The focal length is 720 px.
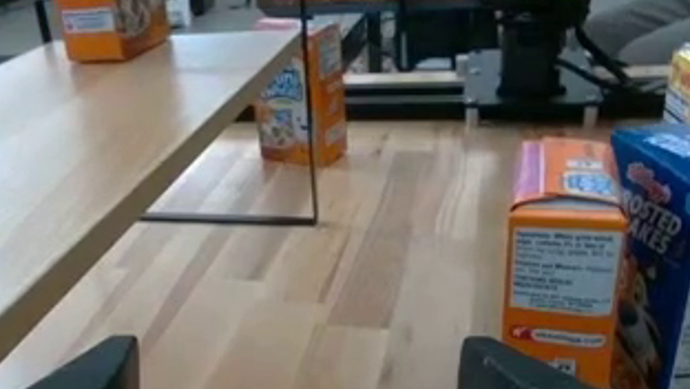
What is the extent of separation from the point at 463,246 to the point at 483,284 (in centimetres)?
5.2

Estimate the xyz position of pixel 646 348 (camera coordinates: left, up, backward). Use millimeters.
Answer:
(-131, -68, -332)

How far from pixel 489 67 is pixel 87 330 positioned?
0.56m

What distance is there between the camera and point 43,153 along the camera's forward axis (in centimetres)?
29.5

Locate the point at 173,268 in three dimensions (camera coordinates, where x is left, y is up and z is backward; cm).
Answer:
(12.3, -5.3, -49.8)

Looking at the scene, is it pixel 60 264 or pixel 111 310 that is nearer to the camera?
pixel 60 264

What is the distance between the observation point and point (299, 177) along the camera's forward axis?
63.2 centimetres

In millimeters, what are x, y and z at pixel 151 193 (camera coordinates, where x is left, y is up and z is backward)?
(74, 0, -266)

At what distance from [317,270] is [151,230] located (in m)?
0.15

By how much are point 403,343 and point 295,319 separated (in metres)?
0.07

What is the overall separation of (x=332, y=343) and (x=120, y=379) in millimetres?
329

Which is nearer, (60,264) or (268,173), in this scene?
(60,264)

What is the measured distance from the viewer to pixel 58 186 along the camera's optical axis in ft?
0.85

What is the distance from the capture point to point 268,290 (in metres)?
0.47

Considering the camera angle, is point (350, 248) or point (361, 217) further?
point (361, 217)

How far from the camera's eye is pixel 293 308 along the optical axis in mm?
446

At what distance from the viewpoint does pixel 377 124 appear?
75.9 cm

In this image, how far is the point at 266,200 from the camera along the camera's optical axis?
1.961 feet

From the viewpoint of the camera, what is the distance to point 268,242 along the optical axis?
1.731 ft

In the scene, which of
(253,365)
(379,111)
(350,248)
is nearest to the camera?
(253,365)

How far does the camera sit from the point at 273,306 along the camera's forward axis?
17.70 inches

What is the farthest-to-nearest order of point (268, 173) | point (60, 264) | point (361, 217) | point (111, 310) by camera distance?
point (268, 173) > point (361, 217) > point (111, 310) > point (60, 264)

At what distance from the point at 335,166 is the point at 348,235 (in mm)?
140
